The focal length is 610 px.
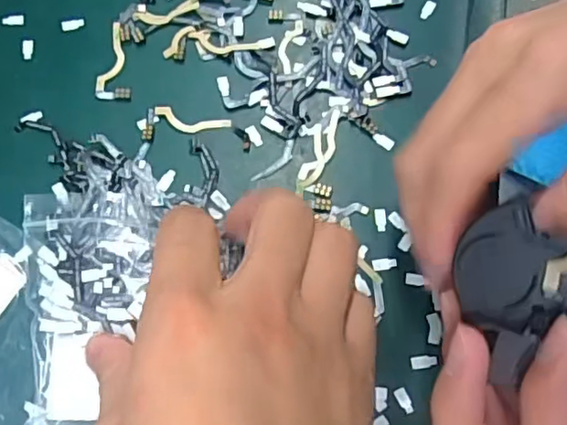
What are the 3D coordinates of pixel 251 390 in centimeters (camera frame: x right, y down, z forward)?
(-0.9, 5.3, 18.3)

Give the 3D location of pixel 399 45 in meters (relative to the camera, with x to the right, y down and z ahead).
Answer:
(0.058, -0.084, 0.305)

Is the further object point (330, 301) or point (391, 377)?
point (391, 377)

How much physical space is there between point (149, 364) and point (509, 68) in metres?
0.149

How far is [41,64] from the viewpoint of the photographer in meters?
0.309

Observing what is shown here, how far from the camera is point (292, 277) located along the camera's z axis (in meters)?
0.211

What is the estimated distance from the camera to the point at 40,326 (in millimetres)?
266

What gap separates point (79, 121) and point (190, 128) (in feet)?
0.179

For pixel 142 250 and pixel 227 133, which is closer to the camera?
pixel 142 250

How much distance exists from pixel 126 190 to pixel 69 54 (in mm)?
88

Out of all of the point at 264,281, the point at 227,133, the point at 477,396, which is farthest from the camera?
the point at 227,133

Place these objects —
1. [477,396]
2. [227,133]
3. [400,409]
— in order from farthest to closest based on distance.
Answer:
[227,133] → [400,409] → [477,396]

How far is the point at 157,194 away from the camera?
286mm

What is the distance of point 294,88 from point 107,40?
0.322ft

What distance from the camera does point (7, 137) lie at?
29.7cm

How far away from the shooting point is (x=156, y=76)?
302 mm

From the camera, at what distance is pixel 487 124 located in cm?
19.3

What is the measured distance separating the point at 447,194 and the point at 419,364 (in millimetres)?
100

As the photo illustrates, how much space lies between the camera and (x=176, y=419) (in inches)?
6.94

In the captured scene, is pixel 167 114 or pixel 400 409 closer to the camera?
pixel 400 409

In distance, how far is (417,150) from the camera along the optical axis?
21.5 centimetres

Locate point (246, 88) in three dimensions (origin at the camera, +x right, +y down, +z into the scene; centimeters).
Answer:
(-1.8, -6.1, 29.9)

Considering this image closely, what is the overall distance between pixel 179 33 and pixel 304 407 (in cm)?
20.2
